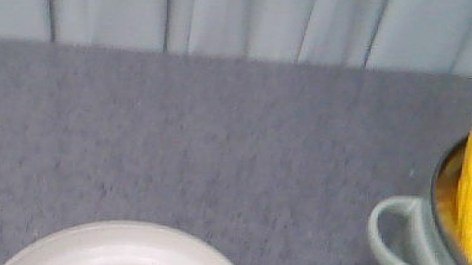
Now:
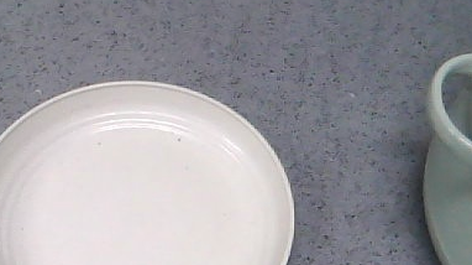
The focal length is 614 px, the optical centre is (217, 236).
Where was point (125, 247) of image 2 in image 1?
out of view
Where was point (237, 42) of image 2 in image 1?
[209, 193]
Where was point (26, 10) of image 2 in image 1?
[27, 167]
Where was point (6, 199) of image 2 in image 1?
out of view
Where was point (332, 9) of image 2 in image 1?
[289, 167]
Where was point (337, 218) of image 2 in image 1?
out of view
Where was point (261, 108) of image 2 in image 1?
[231, 246]
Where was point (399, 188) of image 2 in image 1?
out of view
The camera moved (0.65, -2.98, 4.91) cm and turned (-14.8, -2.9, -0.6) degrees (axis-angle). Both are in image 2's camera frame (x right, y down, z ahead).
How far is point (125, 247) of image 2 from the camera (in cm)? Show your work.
In image 1: out of view, so can't triangulate
Estimated depth: about 38.2 cm
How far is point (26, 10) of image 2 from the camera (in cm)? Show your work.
In image 1: (27, 167)
Lens distortion: small
Corrected for the turn = (27, 167) rotated by (14.8, 2.9, 0.6) degrees = (51, -2)
Parallax in x = 51 - 26 = 25 px
Pixels from centre = 51 - 217 = -166 px
Depth = (focal length * move right - pixels from centre * move ahead) / parallax = (614 * 0.65 - (-166) * 4.91) / 25 = (399.1 - (-815.06)) / 25 = 1214.16 / 25 = 48.6 cm
